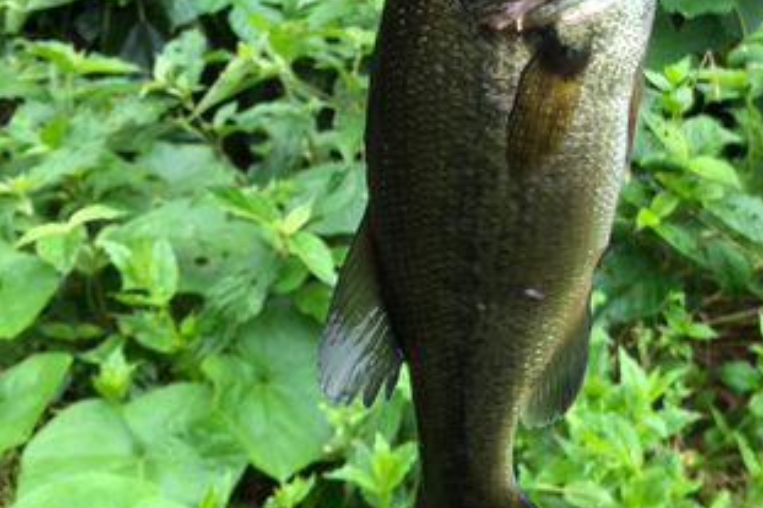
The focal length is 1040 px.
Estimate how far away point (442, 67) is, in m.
0.277
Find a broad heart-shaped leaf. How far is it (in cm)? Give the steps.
Location: (141, 445)
Opposite edges: (25, 450), (239, 445)
Size in the image = sqrt((239 - 25)^2 + (450 - 445)^2) = 214 px
Actual size ≈ 9.0 cm
Distance = focal length * actual size / size in the image = 1040 * 9.0 / 214 = 43.7 cm
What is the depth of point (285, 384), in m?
0.469
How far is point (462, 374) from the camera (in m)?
0.308
